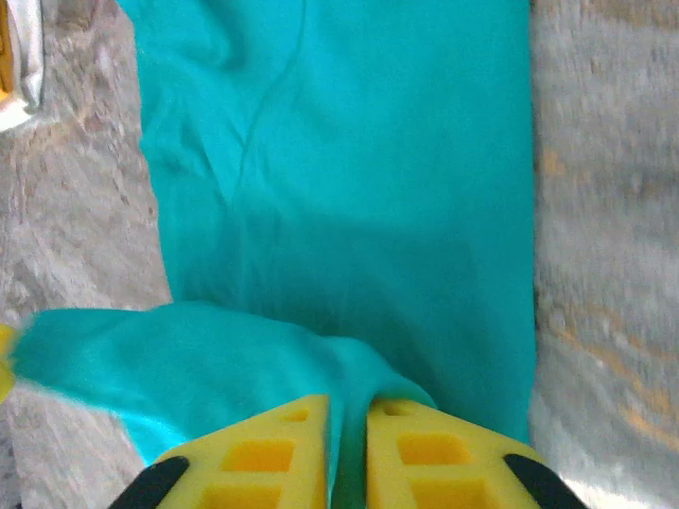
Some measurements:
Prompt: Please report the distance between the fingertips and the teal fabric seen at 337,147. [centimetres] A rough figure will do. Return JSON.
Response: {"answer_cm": 10}

